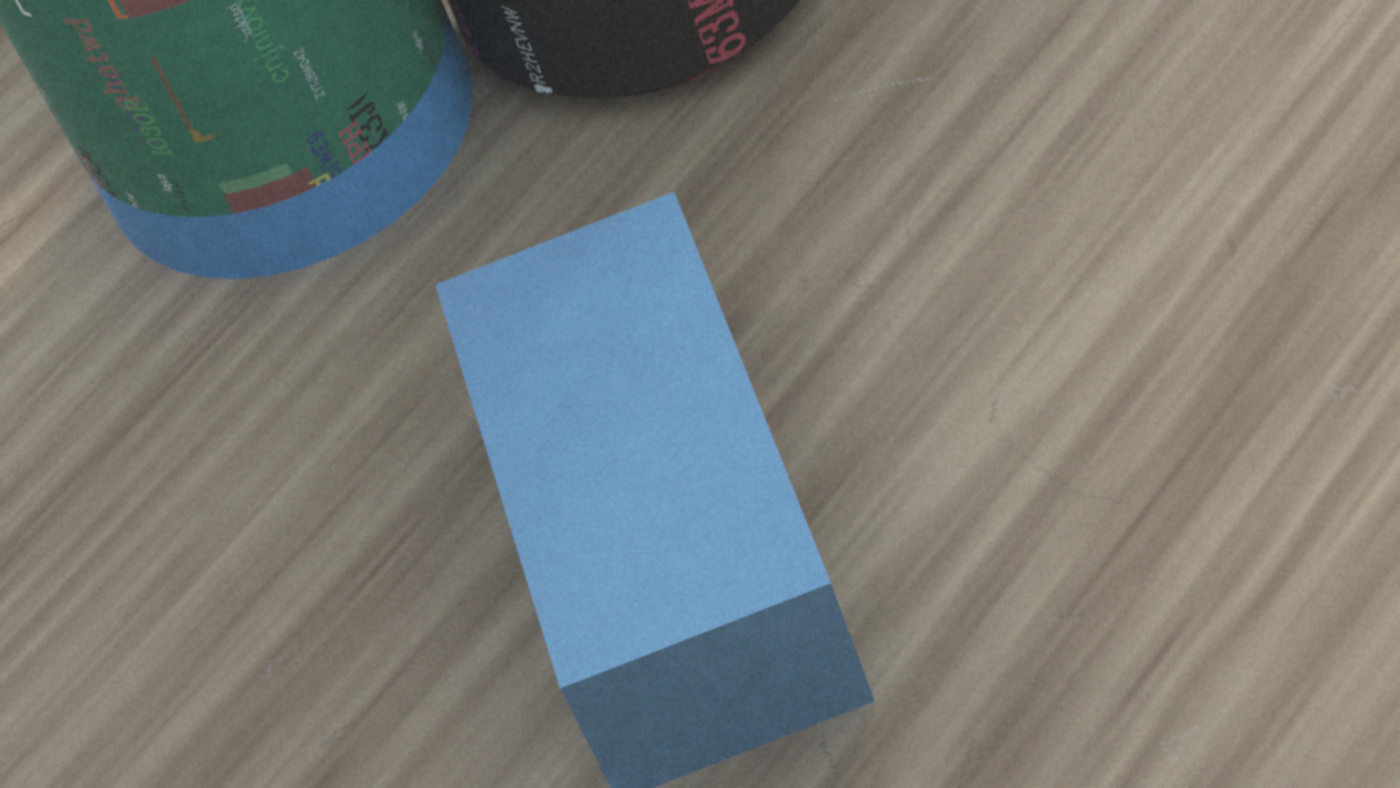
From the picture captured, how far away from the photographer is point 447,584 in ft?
1.440

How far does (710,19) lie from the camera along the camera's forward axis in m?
0.479

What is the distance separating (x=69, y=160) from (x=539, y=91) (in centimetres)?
8.7

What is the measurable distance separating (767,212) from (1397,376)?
0.103 metres

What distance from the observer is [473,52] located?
0.502 m

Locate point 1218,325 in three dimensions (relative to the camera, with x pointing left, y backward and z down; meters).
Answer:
(-0.074, -0.433, -0.010)

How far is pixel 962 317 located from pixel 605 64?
7.6 centimetres

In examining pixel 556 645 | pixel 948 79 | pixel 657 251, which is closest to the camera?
pixel 556 645

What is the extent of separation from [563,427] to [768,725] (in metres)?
0.049

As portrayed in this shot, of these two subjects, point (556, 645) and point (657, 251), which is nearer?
point (556, 645)

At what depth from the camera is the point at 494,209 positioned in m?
0.486

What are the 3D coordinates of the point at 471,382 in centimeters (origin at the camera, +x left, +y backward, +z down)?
(3.2, -42.5, -0.2)

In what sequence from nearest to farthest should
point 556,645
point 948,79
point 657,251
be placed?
point 556,645
point 657,251
point 948,79

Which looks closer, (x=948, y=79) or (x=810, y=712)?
(x=810, y=712)

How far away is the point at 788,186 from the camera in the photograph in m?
0.473

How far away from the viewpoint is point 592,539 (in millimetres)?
402

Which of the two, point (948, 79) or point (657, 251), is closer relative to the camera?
point (657, 251)

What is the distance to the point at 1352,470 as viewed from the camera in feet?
1.350

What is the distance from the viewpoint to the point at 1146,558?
41.1 centimetres

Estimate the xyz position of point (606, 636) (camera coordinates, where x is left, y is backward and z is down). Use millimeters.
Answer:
(12, -391, 31)

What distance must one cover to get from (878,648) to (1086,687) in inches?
1.17

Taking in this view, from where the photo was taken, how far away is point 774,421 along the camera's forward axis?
44.3cm

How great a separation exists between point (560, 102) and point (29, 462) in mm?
103
